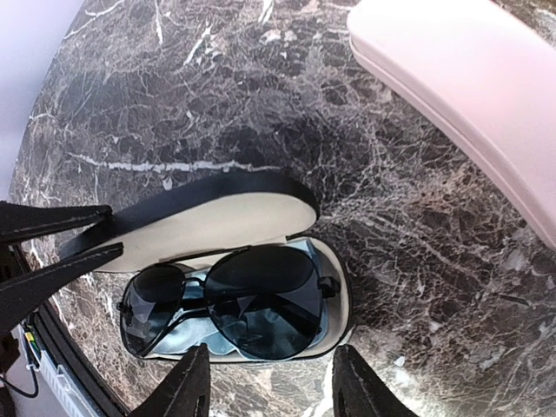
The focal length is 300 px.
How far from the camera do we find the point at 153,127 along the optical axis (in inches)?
8.86

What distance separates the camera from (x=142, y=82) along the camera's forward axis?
244 millimetres

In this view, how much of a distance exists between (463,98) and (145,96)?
24.2 cm

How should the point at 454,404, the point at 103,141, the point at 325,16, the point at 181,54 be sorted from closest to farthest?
1. the point at 454,404
2. the point at 325,16
3. the point at 181,54
4. the point at 103,141

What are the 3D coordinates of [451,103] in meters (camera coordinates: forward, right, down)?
(0.105, 0.077, -0.045)

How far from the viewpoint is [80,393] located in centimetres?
24.2

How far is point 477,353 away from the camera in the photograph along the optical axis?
11.0 cm

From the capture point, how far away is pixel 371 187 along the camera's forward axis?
5.72 inches

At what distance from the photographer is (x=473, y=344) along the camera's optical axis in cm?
11.2

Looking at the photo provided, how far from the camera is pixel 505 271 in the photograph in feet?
0.361

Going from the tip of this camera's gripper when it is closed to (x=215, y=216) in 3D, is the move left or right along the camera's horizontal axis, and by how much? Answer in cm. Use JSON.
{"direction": "left", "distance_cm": 2.1}

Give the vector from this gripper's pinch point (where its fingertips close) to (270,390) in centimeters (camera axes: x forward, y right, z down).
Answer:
(6.1, 0.0, 5.6)

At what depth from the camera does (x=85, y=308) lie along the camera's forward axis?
246 mm

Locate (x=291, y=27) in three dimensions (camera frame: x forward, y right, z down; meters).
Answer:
(0.178, 0.015, -0.125)

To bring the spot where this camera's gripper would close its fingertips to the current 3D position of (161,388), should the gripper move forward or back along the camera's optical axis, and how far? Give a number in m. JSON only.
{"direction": "back", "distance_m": 0.029}

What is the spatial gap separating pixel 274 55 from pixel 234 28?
0.172ft

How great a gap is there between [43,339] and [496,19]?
21.04 inches

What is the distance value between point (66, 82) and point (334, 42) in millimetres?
392

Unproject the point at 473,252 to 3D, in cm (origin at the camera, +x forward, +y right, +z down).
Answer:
(11.9, 9.7, 2.1)

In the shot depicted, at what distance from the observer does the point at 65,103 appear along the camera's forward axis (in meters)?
0.327

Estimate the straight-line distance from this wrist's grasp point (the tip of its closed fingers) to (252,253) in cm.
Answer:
5.8

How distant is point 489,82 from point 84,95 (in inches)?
15.36

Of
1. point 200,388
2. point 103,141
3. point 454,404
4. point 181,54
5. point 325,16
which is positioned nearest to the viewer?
point 200,388

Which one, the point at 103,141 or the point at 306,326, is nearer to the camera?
the point at 306,326

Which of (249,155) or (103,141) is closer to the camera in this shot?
(249,155)

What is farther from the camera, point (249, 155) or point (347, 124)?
point (249, 155)

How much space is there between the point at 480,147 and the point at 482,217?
0.118 feet
